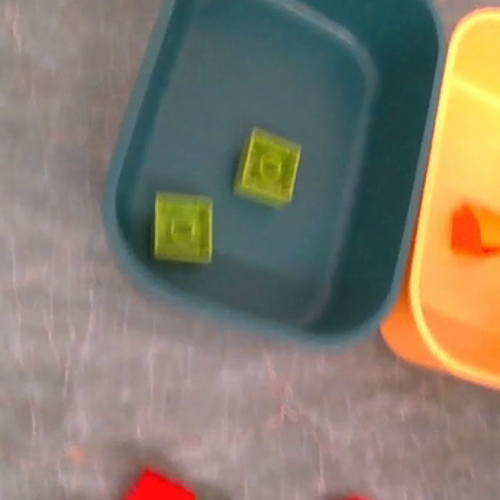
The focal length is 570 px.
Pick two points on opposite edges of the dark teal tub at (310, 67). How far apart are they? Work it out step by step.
Real size: about 16.8 cm
Opposite edges: (126, 116), (422, 173)
Size in the image = sqrt((422 - 126)^2 + (173 - 116)^2) = 301 px
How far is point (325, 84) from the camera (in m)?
0.387
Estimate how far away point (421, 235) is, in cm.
32.9
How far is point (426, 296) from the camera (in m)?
0.402
